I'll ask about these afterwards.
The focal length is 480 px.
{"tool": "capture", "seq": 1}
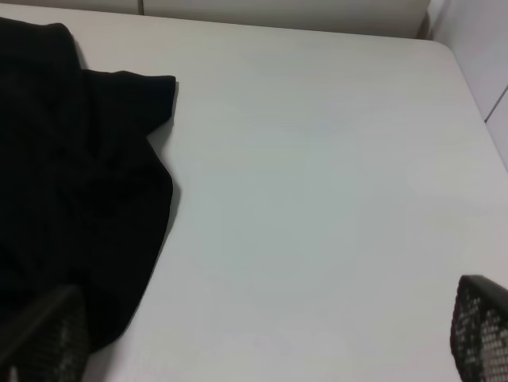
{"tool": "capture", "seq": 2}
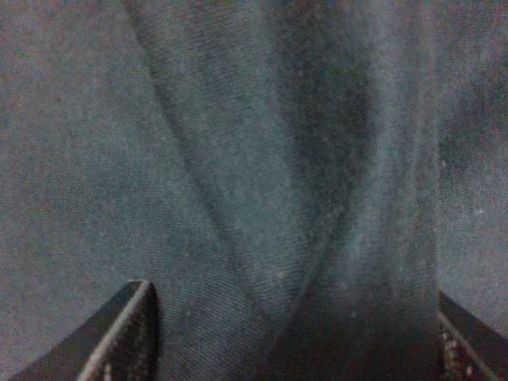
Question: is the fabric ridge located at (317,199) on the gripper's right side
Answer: yes

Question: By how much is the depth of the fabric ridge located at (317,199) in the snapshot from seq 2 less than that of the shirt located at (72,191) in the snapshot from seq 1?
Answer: 32.1 centimeters

